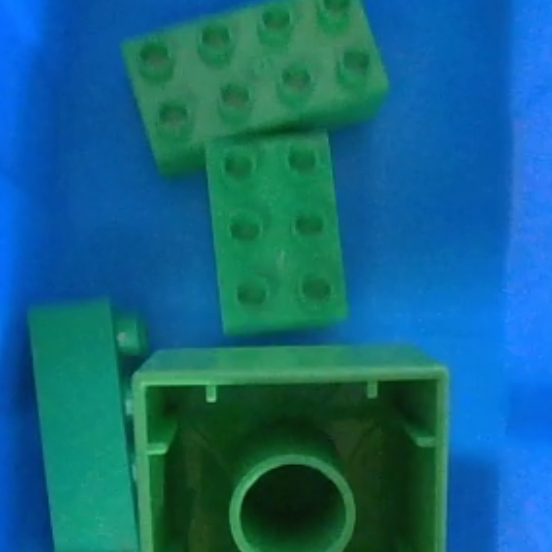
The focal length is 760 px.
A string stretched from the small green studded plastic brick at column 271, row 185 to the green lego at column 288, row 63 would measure 3.2 cm.
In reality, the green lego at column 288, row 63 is 3.2 cm wide.
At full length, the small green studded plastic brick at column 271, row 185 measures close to 4.9 cm.
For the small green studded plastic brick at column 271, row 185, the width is 3.1 cm.
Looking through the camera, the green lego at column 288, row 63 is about 19.4 cm away.
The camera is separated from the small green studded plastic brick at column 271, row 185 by 19.2 cm.
